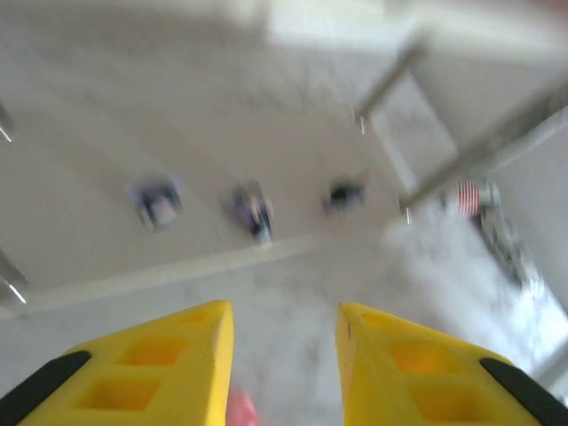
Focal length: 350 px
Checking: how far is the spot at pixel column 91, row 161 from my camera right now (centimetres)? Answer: roughly 34.3 cm
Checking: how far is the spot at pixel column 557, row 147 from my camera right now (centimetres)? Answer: roughly 64.6 cm
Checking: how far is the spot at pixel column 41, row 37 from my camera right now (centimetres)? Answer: roughly 46.0 cm
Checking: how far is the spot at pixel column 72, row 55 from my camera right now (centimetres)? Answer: roughly 39.1 cm
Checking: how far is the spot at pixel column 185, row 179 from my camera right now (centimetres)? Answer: roughly 37.6 cm
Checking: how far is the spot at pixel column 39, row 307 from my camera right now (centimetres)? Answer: roughly 32.5 cm
